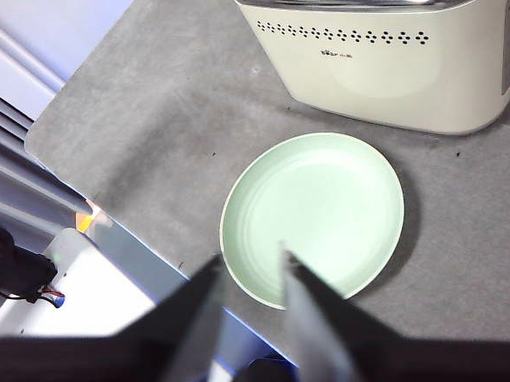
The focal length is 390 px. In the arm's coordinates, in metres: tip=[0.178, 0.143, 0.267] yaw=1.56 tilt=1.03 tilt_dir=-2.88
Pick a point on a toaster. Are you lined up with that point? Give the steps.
Toaster: pixel (418, 53)
Spot straight below the gripper: (377, 377)
Offset right in the image ≈ 0.087 m
Offset up in the image ≈ 0.204 m
Image right, in the arm's axes = (cos(yaw), sin(yaw)) = (cos(1.56), sin(1.56)) = (0.011, 1.000)
Image up, in the arm's axes = (-sin(yaw), cos(yaw)) = (-1.000, 0.011)
Move = offset right × image right + offset up × image up = 0.087 × (0.011, 1.000) + 0.204 × (-1.000, 0.011) = (-0.203, 0.089) m
Goal = tip + move = (0.178, 0.143) + (-0.203, 0.089) = (-0.025, 0.232) m
Distance to move = √((-0.203)² + 0.089²) = 0.222 m
Lined up (within 0.02 m)? 0.222 ≥ 0.02, so no
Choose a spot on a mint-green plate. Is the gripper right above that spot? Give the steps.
Mint-green plate: pixel (321, 194)
Spot straight below the gripper: (377, 377)
Offset right in the image ≈ -0.027 m
Offset up in the image ≈ 0.179 m
Image right, in the arm's axes = (cos(yaw), sin(yaw)) = (cos(1.56), sin(1.56)) = (0.011, 1.000)
Image up, in the arm's axes = (-sin(yaw), cos(yaw)) = (-1.000, 0.011)
Move = offset right × image right + offset up × image up = -0.027 × (0.011, 1.000) + 0.179 × (-1.000, 0.011) = (-0.179, -0.025) m
Goal = tip + move = (0.178, 0.143) + (-0.179, -0.025) = (-0.001, 0.118) m
Distance to move = √((-0.179)² + (-0.025)²) = 0.181 m
Lined up (within 0.02 m)? 0.181 ≥ 0.02, so no
